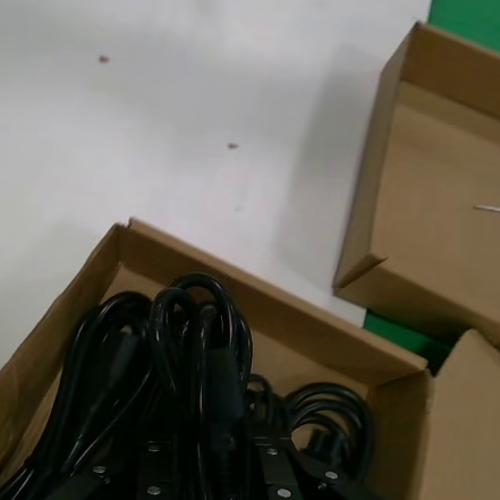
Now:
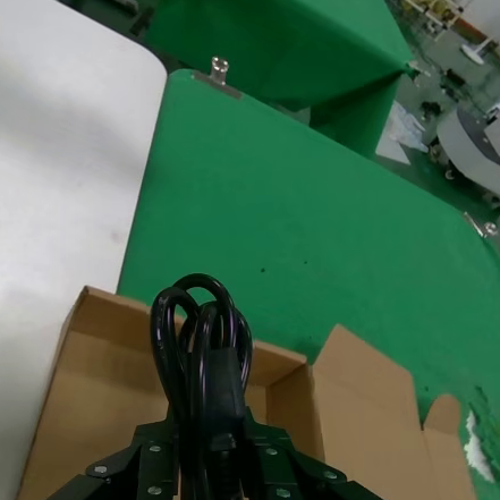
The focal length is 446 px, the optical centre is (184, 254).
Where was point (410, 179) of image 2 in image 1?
out of view
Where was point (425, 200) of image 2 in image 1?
out of view
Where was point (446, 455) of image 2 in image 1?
out of view
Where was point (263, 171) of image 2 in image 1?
out of view
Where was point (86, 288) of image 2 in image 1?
[418, 23]
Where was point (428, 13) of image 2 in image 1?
out of view
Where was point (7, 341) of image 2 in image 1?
[345, 75]
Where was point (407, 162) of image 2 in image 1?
out of view
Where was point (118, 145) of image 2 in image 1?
out of view
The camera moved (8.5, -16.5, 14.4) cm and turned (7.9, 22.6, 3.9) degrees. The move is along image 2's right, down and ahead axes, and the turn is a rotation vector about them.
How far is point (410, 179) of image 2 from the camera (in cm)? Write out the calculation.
In image 1: out of view, so can't triangulate
Depth by eye ≈ 252.5 cm
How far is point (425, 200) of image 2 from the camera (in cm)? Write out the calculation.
In image 1: out of view, so can't triangulate
Depth by eye ≈ 71.1 cm
